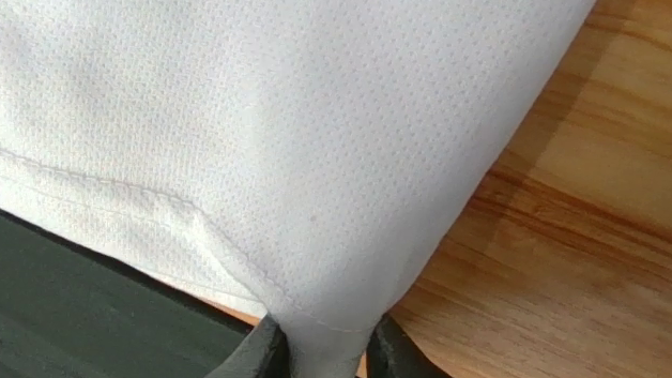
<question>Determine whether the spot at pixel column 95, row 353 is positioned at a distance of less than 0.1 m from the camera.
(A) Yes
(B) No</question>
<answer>(B)</answer>
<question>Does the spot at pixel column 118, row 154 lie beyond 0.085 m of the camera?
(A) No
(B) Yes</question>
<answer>(B)</answer>
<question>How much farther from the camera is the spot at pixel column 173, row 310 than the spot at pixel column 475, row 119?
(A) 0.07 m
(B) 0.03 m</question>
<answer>(A)</answer>
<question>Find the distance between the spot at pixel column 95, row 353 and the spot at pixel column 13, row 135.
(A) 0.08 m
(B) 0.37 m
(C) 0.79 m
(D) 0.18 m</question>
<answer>(A)</answer>
